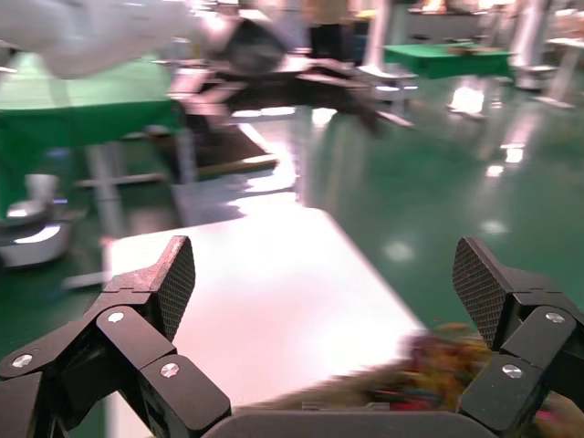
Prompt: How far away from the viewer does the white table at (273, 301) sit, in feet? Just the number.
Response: 2.6

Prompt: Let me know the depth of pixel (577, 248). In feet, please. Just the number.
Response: 6.6

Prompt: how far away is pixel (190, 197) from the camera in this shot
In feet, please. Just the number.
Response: 5.6

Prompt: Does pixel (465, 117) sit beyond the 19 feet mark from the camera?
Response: No

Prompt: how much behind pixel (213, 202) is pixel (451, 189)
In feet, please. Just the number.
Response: 2.2

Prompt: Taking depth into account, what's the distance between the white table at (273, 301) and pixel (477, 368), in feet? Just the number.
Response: 1.5

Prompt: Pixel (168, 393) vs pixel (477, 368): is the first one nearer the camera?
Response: Yes

